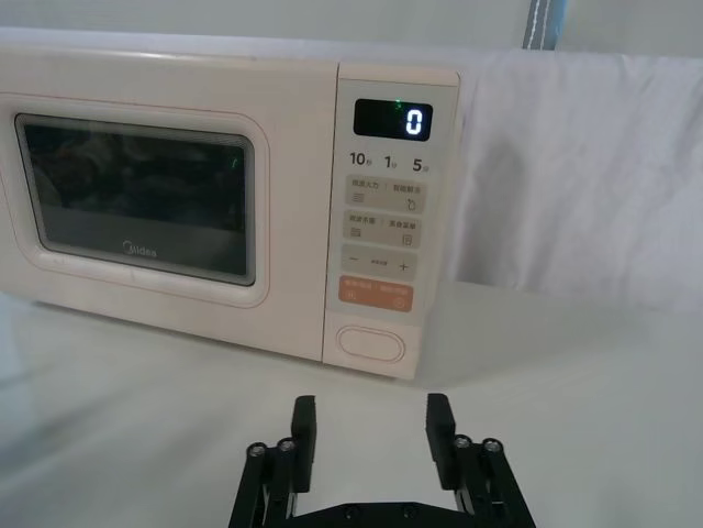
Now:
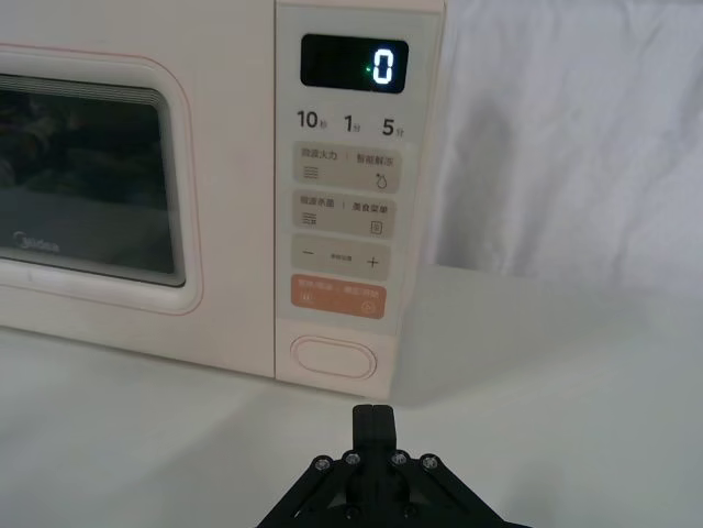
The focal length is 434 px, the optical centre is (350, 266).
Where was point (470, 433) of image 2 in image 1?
[481, 411]
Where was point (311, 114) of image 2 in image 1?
[360, 155]
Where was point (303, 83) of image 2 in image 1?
[355, 133]
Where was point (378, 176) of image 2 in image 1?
[409, 201]
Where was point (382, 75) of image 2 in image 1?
[413, 128]
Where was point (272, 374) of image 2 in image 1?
[320, 358]
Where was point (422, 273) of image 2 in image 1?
[443, 287]
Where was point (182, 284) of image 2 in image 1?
[252, 283]
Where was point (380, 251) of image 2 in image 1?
[409, 258]
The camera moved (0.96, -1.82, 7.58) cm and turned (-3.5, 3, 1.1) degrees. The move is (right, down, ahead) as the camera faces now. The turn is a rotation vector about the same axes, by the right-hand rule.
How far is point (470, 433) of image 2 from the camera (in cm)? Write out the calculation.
Match in image 1: (481, 411)
Lens distortion: small
Without the rotation = (481, 411) rotated by (3.5, -3, -1.1) degrees = (457, 378)
Disparity in y = 378 - 433 = -55 px
Pixels from centre = 378 - 266 = 112 px
Depth = (focal length · move down - pixels from centre · move ahead) / disparity = (434 · (-1.82) - 112 · 7.58) / (-55) = (-789.88 - 848.96) / (-55) = -1638.84 / (-55) = 29.8 cm
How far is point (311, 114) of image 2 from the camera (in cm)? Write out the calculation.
Match in image 1: (360, 155)
Lens distortion: small
Without the rotation = (360, 155) rotated by (3.5, -3, -1.1) degrees = (335, 126)
Disparity in x = 335 - 311 = 24 px
Pixels from centre = 335 - 350 = -15 px
Depth = (focal length · move right - pixels from centre · move ahead) / disparity = (434 · 0.96 - (-15) · 7.58) / 24 = (416.64 - (-113.7)) / 24 = 530.34 / 24 = 22.1 cm
